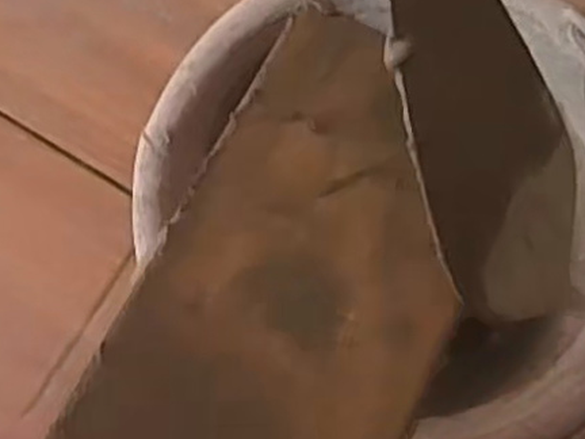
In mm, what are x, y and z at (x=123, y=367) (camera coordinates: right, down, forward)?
(-42, 38, 233)

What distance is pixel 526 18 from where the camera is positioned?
425mm

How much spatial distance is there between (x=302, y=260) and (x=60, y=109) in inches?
15.13

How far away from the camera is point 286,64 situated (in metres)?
0.289

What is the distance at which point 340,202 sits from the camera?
0.886 feet

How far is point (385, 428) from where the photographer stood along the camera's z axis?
0.779 ft

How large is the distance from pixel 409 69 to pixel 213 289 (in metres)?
0.081

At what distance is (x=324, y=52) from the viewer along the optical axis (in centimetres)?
29.5

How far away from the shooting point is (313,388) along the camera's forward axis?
0.788ft

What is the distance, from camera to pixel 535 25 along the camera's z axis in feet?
1.393

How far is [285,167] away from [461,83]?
0.194 feet

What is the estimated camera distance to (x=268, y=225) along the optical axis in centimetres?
26.1

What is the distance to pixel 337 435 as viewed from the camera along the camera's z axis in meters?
0.232

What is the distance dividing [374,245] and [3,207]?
1.271ft

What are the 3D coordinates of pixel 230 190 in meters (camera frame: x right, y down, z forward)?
(-0.017, -0.008, 0.263)

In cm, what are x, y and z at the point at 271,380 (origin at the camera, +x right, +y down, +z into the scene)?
(-0.5, 4.2, 23.9)
